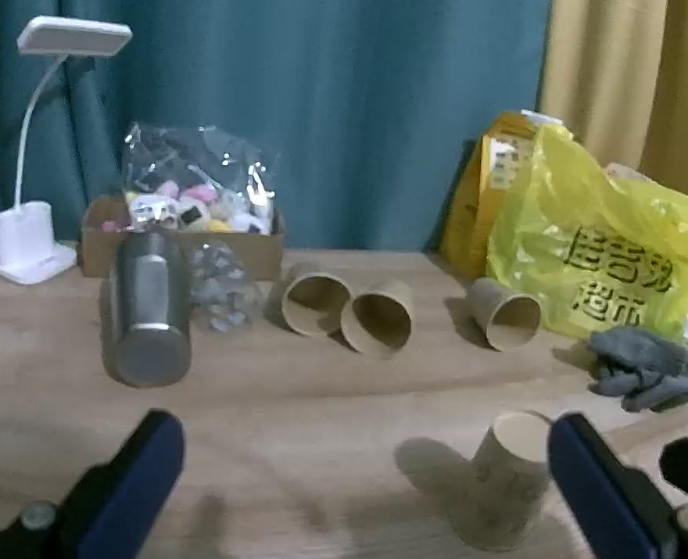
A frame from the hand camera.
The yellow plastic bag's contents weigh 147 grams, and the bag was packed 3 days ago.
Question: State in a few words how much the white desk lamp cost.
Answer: Can't tell from the photo.

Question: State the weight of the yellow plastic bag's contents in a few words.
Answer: 147 grams

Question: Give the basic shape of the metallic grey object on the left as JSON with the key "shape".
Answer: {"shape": "cylinder"}

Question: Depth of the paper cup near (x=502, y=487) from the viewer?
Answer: ~276 millimeters

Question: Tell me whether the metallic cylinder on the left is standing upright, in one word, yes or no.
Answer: No

